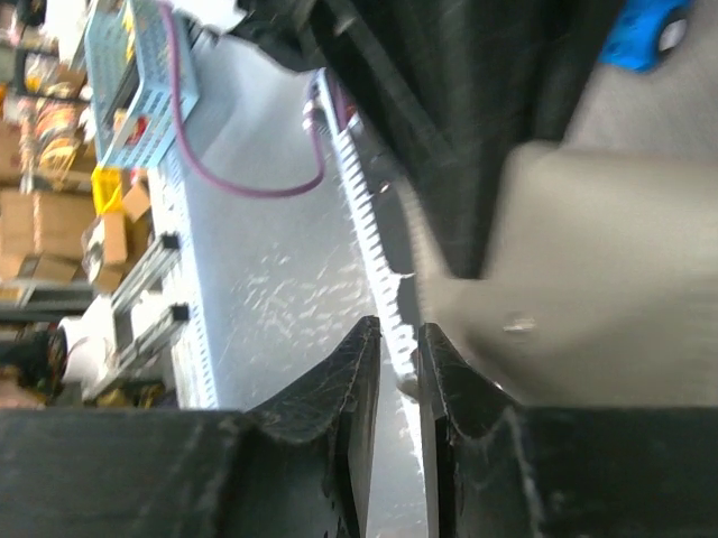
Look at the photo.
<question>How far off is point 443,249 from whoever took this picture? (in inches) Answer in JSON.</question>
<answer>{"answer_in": 5.2}</answer>
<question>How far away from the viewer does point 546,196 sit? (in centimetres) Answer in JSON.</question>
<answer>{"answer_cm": 9.4}</answer>
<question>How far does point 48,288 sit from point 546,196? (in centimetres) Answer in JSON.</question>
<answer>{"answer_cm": 391.6}</answer>
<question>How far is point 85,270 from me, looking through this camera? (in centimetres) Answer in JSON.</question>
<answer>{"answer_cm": 327.9}</answer>
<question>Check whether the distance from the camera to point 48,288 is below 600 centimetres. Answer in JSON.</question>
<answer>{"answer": true}</answer>
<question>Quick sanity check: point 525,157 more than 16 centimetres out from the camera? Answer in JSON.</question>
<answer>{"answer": false}</answer>
